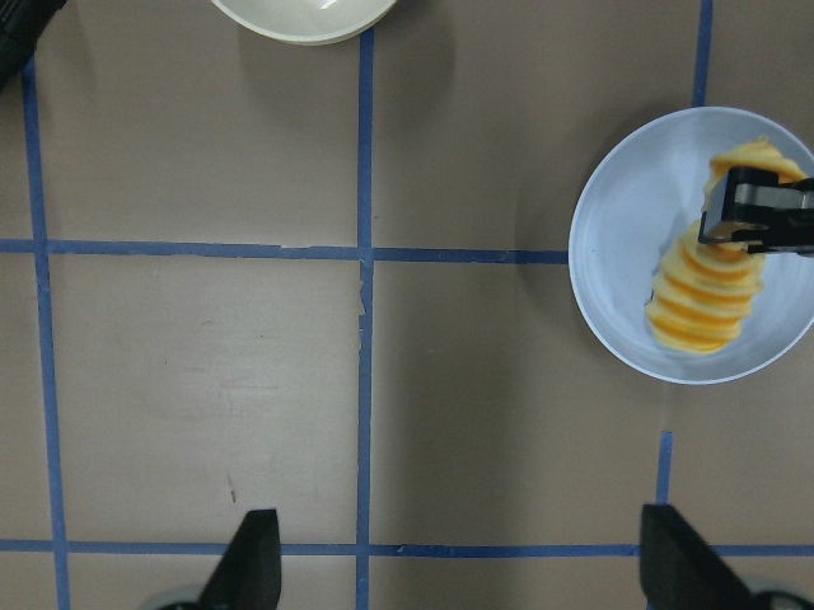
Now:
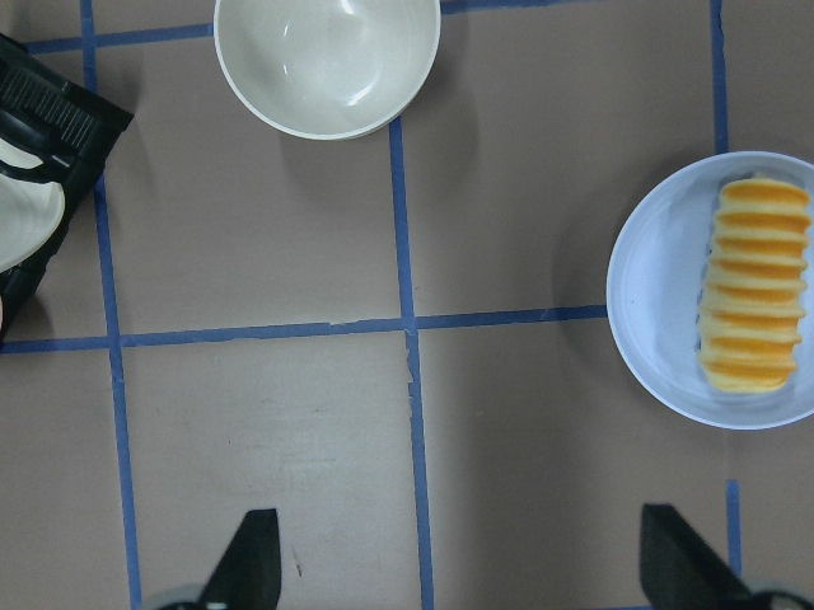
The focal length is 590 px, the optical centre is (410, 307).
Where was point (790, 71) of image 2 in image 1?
[775, 29]
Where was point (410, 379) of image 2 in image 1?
[361, 311]
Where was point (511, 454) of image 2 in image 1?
[458, 393]
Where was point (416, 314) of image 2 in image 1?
[373, 245]
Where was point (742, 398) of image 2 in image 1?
[685, 354]
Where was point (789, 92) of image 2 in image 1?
[771, 50]
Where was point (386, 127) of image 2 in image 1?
[357, 38]
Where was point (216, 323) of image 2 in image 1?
[157, 236]
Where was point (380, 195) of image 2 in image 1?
[345, 113]
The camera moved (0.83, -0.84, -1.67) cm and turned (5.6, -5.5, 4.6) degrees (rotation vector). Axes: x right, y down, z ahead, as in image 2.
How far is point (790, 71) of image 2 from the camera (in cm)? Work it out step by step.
Match in image 1: (775, 29)
Lens distortion: small
Corrected for the turn = (775, 29) rotated by (-5.6, 5.5, -4.6) degrees = (817, 51)
Parallax in x = 817 - 790 = 27 px
Pixels from centre = 817 - 410 = 407 px
Depth = (focal length * move right - pixels from centre * move ahead) / parallax = (590 * 0.83 - 407 * (-1.67)) / 27 = (489.7 - (-679.69)) / 27 = 1169.39 / 27 = 43.3 cm
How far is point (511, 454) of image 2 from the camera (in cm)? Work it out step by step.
Match in image 1: (458, 393)
Lens distortion: small
Corrected for the turn = (458, 393) rotated by (-5.6, 5.5, -4.6) degrees = (526, 448)
Parallax in x = 526 - 511 = 15 px
Pixels from centre = 526 - 410 = 116 px
Depth = (focal length * move right - pixels from centre * move ahead) / parallax = (590 * 0.83 - 116 * (-1.67)) / 15 = (489.7 - (-193.72)) / 15 = 683.42 / 15 = 45.6 cm
